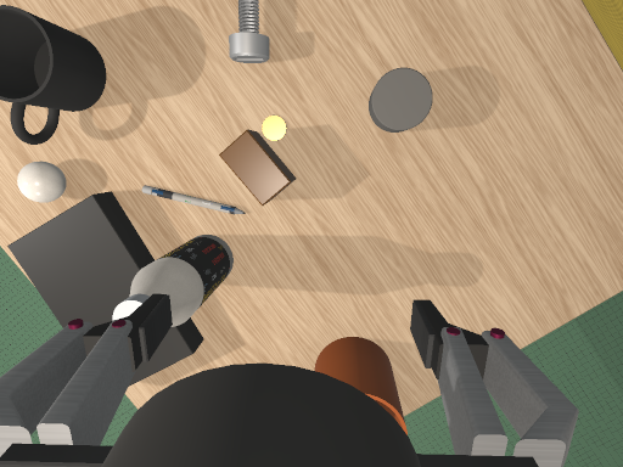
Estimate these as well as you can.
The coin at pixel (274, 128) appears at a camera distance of 42.0 centimetres.
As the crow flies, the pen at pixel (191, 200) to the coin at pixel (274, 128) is 11.6 centimetres.
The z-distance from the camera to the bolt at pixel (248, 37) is 37.1 centimetres.
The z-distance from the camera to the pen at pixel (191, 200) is 43.4 centimetres.
